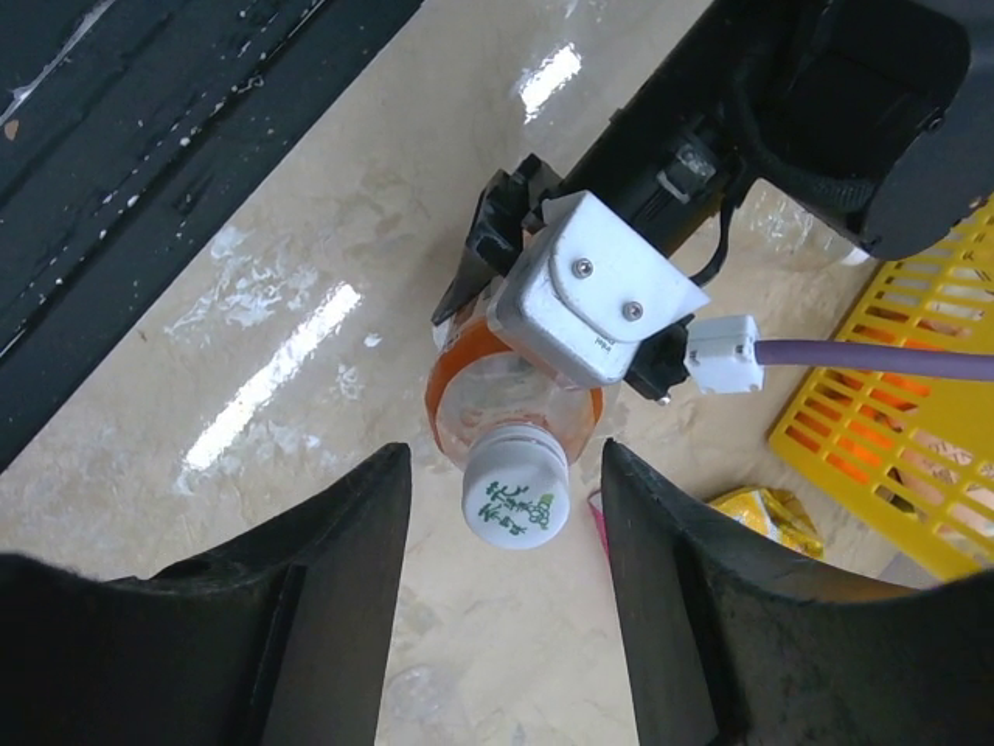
### What translation, in metres, carries the fingertip point onto the yellow snack packet? Express it along the camera axes: x right, y down, z forward.
(0.225, 0.093, 0.365)

### Output the position of the bottle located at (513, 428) relative to the camera: x, y, z in metres, axes x right, y down, z forward.
(0.001, 0.013, 0.176)

